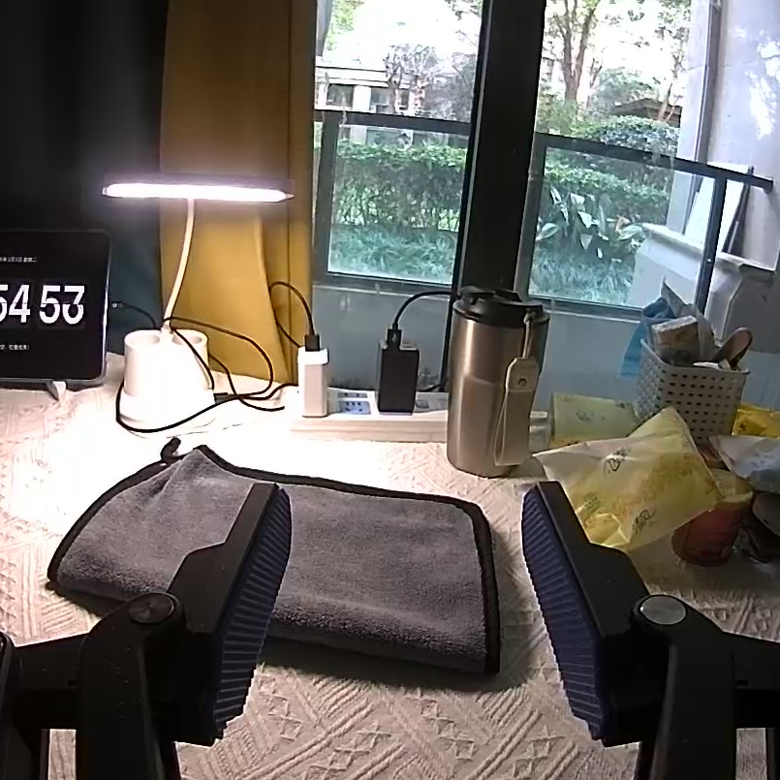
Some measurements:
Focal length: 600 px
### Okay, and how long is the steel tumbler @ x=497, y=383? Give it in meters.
Approximately 0.173 meters.

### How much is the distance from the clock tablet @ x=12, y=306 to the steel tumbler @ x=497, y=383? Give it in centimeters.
Approximately 54.5 centimeters.

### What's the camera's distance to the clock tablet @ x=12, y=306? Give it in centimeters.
Approximately 58.4 centimeters.

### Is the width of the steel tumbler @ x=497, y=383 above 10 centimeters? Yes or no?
No.

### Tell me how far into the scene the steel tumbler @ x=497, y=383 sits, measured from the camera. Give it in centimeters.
Approximately 51.7 centimeters.

